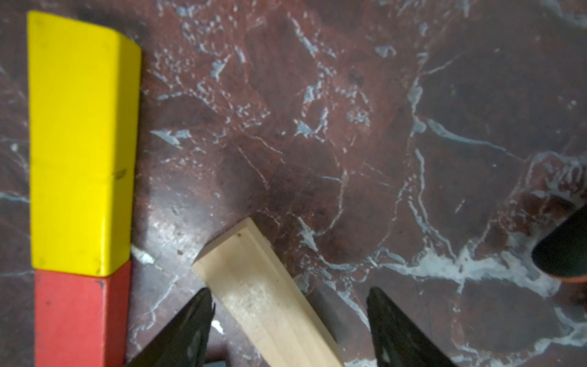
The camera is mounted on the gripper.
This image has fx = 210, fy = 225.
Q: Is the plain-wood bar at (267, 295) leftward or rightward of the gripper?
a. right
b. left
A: b.
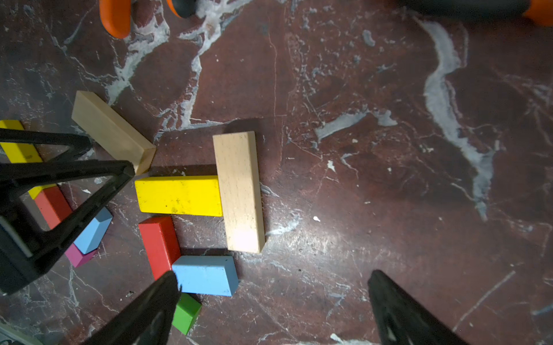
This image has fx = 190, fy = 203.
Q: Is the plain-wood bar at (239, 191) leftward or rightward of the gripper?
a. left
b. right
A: a.
